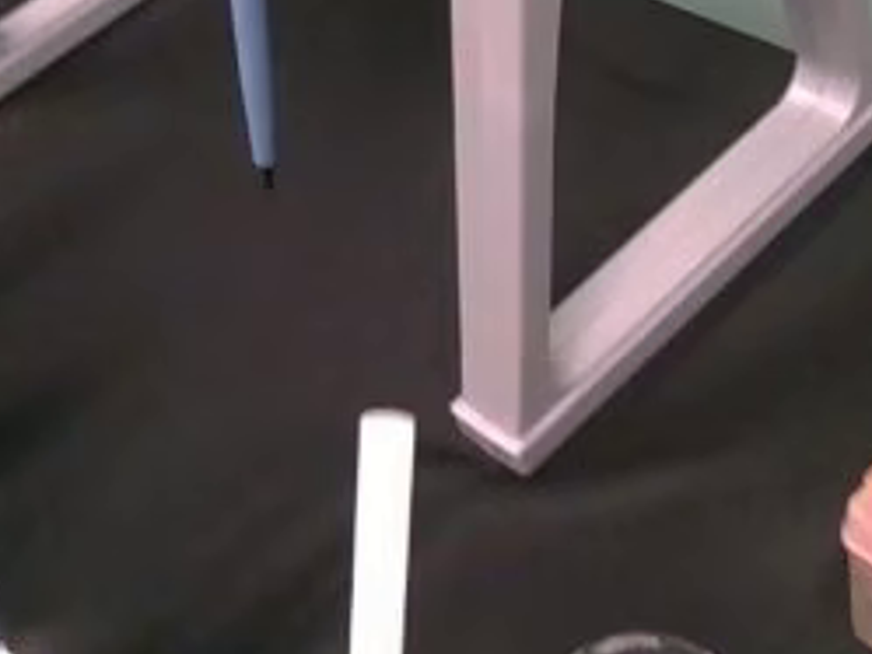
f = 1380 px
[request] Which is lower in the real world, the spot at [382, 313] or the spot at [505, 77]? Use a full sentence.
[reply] Of the spot at [382, 313] and the spot at [505, 77], the spot at [382, 313] is lower.
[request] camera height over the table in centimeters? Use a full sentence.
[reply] The lens's height over the table is 30.2 cm.
